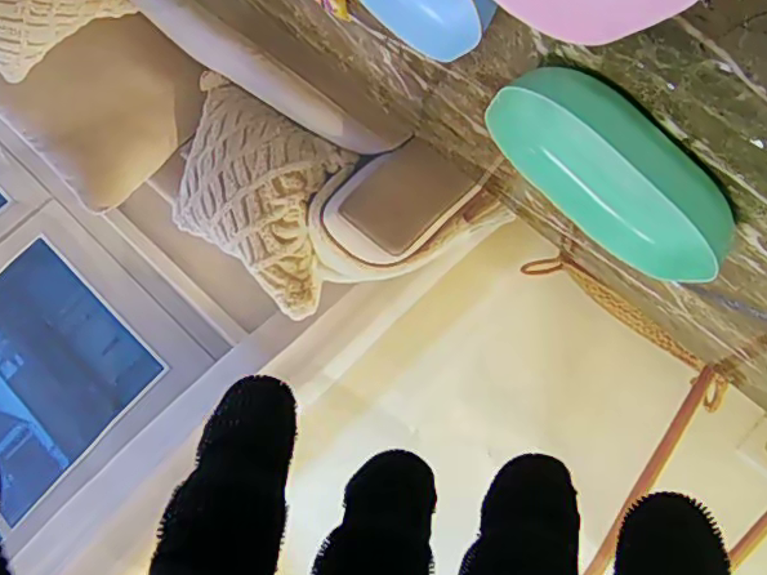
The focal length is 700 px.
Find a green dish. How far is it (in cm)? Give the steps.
Position in the image: (587, 147)
Edge pixels: (516, 81), (718, 271)
Size in the image = √((718 - 516)² + (271 - 81)²) = 277 px
Actual size ≈ 12.3 cm
Distance from the camera = focal length × actual size / size in the image = 700 × 12.3 / 277 = 31.1 cm
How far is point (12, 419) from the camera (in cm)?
69.9
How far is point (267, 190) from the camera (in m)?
0.682
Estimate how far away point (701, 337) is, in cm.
48.4
